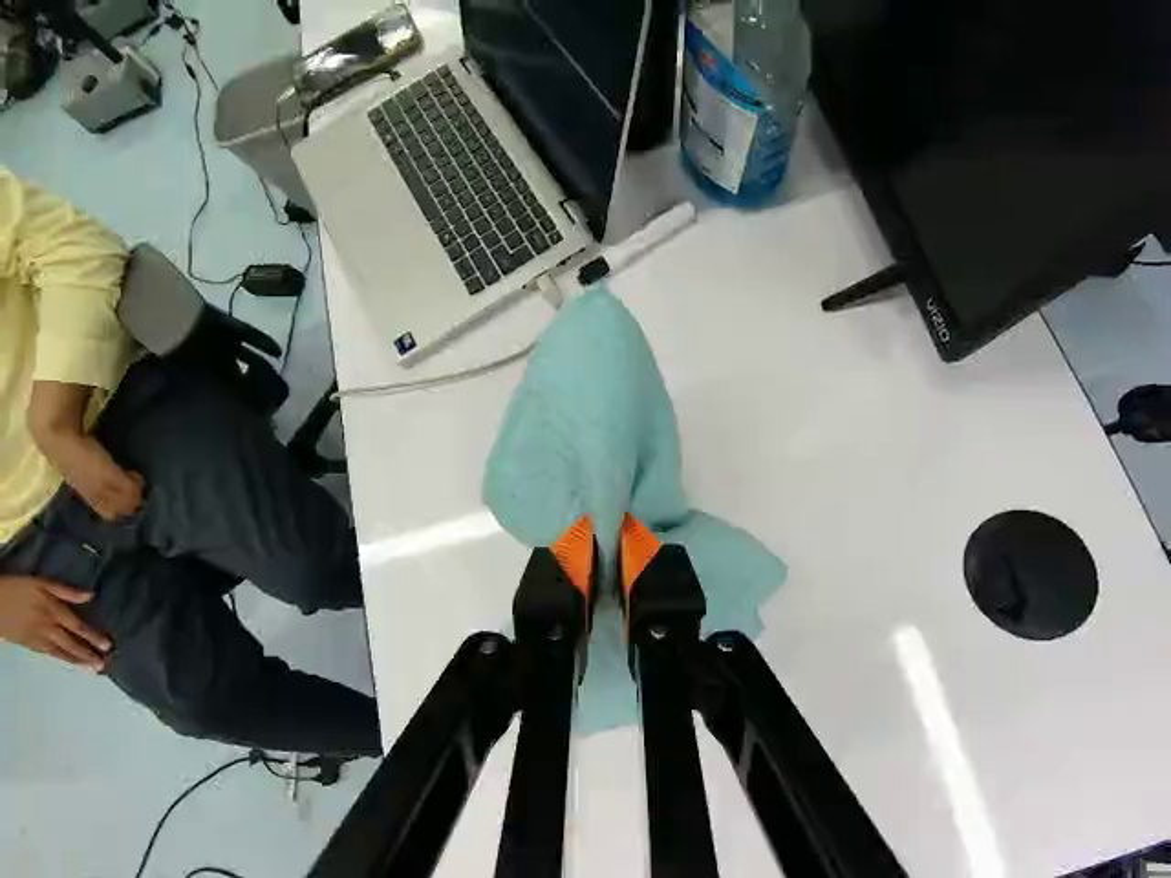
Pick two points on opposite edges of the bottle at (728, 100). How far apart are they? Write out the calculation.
Real size ≈ 9.1 cm
Edge pixels: (683, 99), (802, 104)
Size in the image = √((802 − 683)² + (104 − 99)²) = 119 px
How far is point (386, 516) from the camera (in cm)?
37.1
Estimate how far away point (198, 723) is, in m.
0.643
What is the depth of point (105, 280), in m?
0.545
